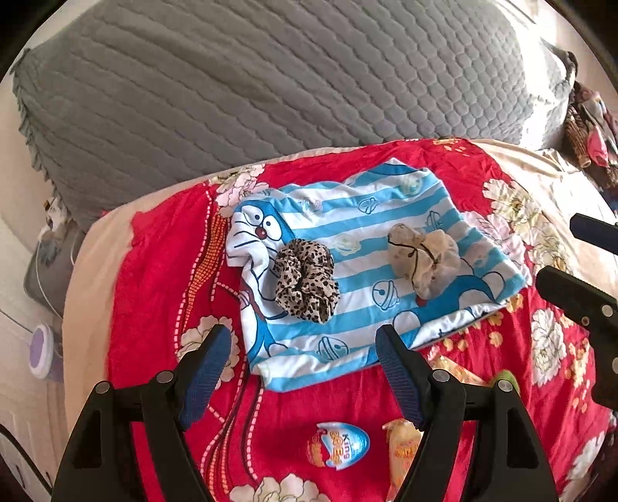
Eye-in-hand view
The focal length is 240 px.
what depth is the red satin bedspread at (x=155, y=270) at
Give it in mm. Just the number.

313

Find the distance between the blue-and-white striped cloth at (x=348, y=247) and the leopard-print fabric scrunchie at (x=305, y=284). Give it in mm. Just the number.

91

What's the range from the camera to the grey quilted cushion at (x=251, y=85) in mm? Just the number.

363

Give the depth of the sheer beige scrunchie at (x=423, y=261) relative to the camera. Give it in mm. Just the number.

251

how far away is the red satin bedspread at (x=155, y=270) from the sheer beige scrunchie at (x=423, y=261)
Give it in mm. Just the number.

370

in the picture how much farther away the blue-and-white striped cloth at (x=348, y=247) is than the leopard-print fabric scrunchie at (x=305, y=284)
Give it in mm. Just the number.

54

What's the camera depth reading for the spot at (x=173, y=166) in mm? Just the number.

438

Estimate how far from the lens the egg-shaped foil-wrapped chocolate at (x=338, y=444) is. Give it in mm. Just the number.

172

